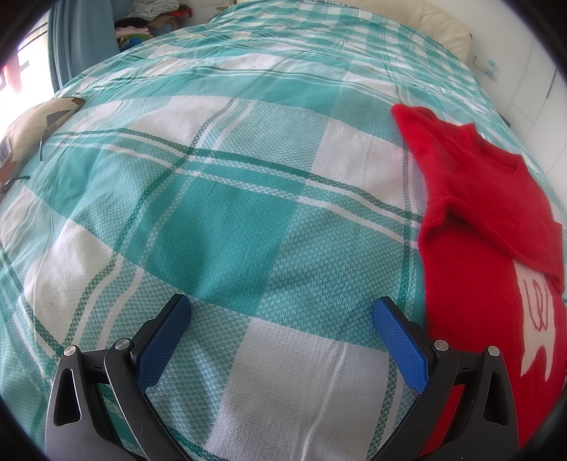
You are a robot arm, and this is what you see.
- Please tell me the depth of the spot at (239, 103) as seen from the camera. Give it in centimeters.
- 17.5 centimetres
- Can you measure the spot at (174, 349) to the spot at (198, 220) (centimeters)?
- 6.8 centimetres
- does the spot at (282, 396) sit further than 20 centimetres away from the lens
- no
